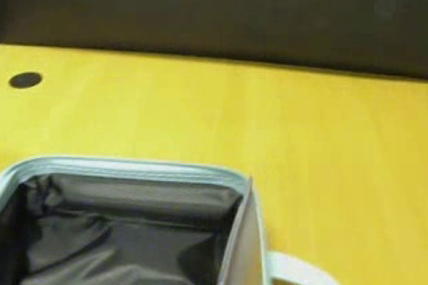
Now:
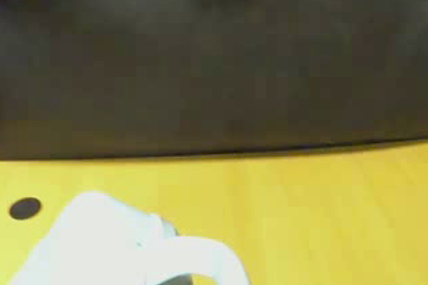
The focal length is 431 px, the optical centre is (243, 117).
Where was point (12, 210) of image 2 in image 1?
[13, 80]
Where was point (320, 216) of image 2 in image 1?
[308, 121]
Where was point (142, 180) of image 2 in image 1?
[142, 71]
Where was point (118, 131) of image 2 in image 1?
[129, 23]
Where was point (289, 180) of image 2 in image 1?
[285, 88]
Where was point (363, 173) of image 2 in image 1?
[362, 95]
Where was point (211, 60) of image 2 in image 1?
out of view
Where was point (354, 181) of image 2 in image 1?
[351, 100]
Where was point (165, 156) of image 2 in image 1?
[170, 55]
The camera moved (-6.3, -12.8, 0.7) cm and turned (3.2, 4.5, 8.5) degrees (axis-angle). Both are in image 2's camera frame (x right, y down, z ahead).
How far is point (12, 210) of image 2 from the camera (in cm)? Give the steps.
Same point in image 1: (13, 80)
Lens distortion: too large to triangulate
Depth by eye ≈ 56.1 cm
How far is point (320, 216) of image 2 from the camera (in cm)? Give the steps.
Same point in image 1: (308, 121)
Lens distortion: too large to triangulate
Depth by eye ≈ 58.0 cm
